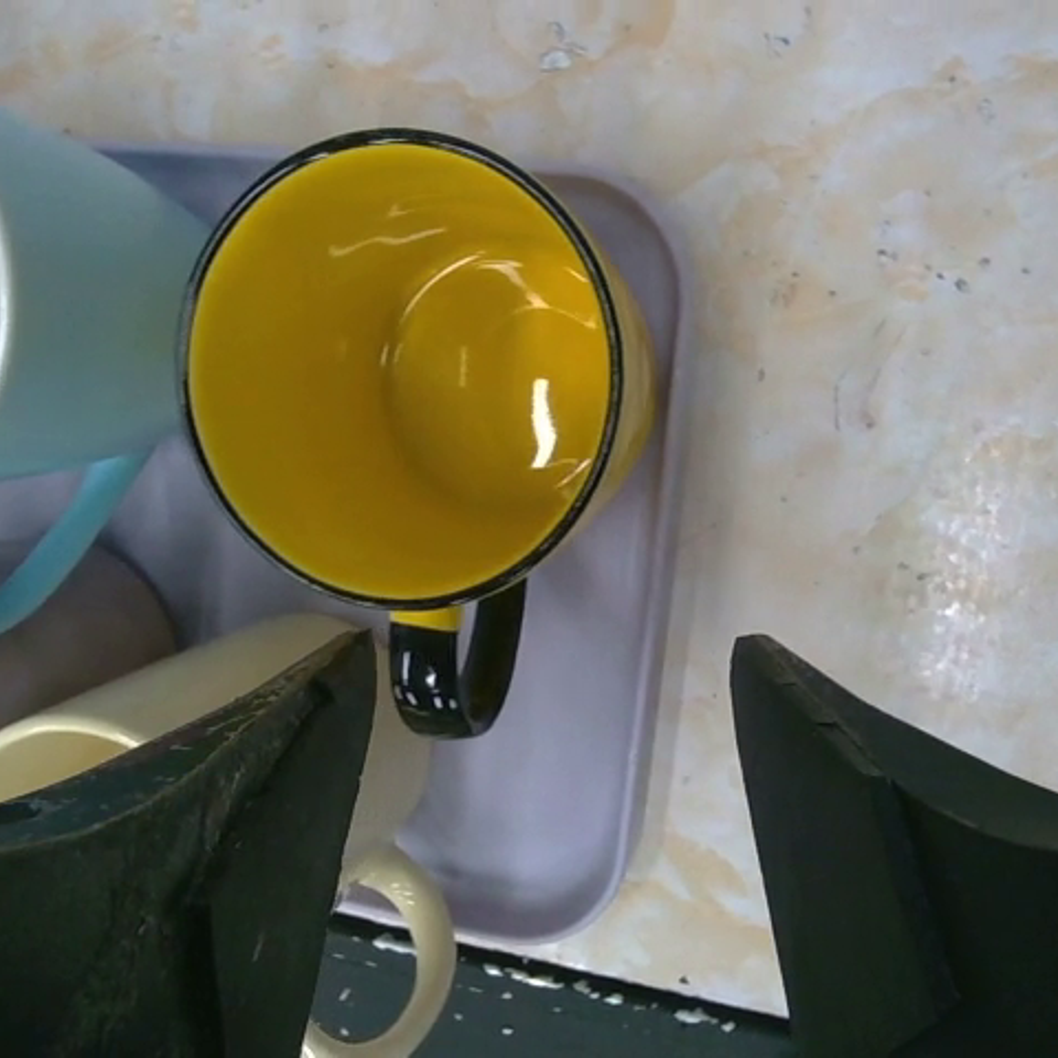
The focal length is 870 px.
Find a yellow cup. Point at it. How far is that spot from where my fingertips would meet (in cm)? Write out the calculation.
Where the fingertips would meet: at (553, 653), depth ≈ 14.9 cm
Yellow cup: at (422, 358), depth ≈ 23.7 cm
Ahead = object depth - fingertip depth = 23.7 - 14.9 = 8.8 cm
Right of the fingertips ≈ -3.8 cm
Down from the fingertips ≈ -6.9 cm
Total distance = sqrt(ahead^2 + right^2 + down^2) = sqrt(8.8^2 + (-3.8)^2 + (-6.9)^2) = 11.8 cm
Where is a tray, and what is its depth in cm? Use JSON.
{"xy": [523, 827], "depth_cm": 26.0}
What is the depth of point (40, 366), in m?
0.17
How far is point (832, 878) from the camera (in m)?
0.10
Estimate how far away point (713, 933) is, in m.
0.26
